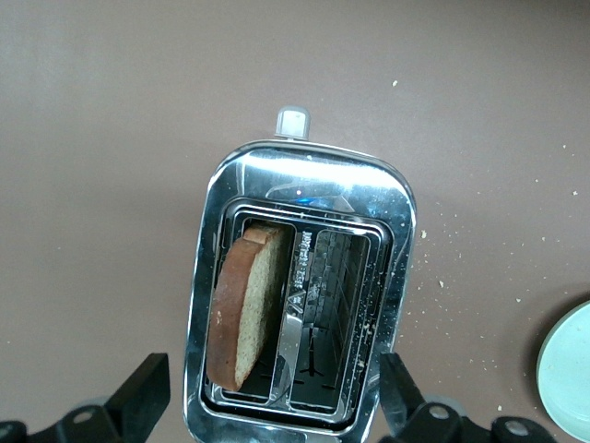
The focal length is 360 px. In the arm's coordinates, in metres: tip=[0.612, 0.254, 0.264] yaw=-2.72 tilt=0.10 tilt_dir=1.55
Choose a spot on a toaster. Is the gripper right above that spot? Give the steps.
Toaster: pixel (300, 305)
Spot straight below the gripper: (288, 292)
Gap right in the picture ≈ 0.009 m
Gap up in the picture ≈ -0.009 m
Picture right, in the arm's axes = (cos(yaw), sin(yaw)) = (cos(-2.72), sin(-2.72)) = (-0.912, -0.409)
Picture up, in the arm's axes = (-sin(yaw), cos(yaw)) = (0.409, -0.912)
Move = gap right * picture right + gap up * picture up = 0.009 * (-0.912, -0.409) + (-0.009) * (0.409, -0.912) = (-0.012, 0.005) m
Goal = tip + move = (0.612, 0.254) + (-0.012, 0.005) = (0.600, 0.259) m
Length of the move = sqrt((-0.012)^2 + 0.005^2) = 0.013 m
Lined up (within 0.02 m)? 0.013 < 0.02, so yes
